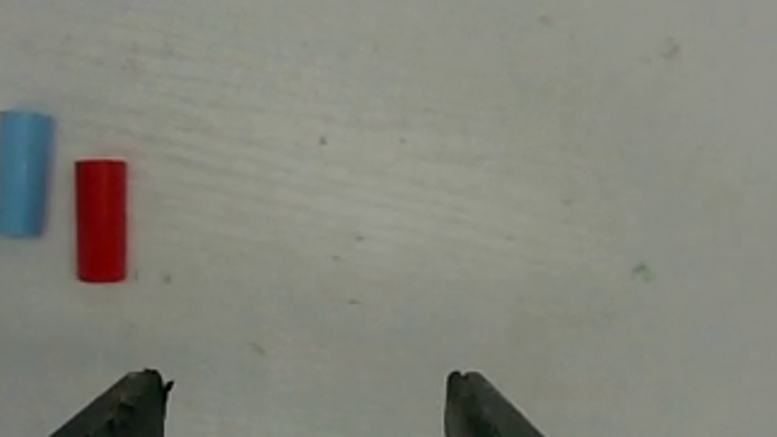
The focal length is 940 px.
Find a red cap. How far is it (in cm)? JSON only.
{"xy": [100, 177], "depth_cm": 23.0}
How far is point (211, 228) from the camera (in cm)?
24.5
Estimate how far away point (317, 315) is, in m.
0.254
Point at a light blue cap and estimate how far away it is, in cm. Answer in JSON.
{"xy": [25, 131], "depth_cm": 22.5}
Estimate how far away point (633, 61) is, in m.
0.281
